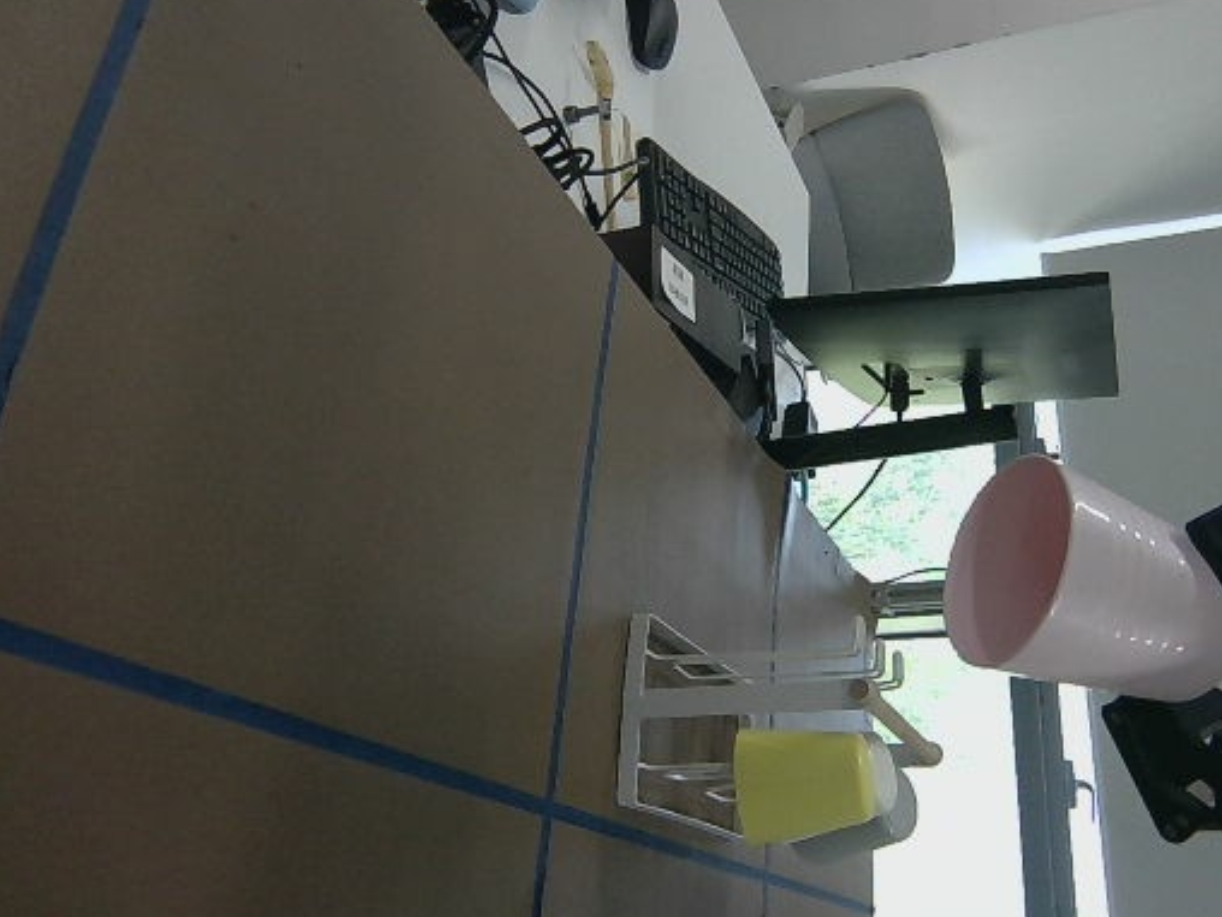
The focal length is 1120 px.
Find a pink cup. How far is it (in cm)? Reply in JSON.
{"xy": [1071, 588], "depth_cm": 41.4}
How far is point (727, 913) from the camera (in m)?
0.902
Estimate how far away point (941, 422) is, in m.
1.263
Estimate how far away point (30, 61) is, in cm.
39.1
